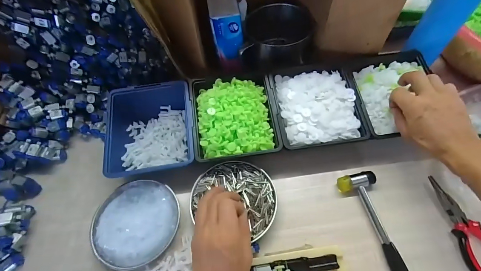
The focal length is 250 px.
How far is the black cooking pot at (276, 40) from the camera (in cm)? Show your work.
Edges: (244, 36), (313, 36)
Physical span ~ 14.7 cm
Apparent span = 313 - 244 = 69 px
Depth = focal length * physical span / apparent span = 250 * 14.7 / 69 = 53.3 cm
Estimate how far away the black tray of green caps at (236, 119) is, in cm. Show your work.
Edges: (194, 119), (277, 119)
Physical span ~ 14.8 cm
Apparent span = 277 - 194 = 83 px
Depth = focal length * physical span / apparent span = 250 * 14.8 / 83 = 44.6 cm
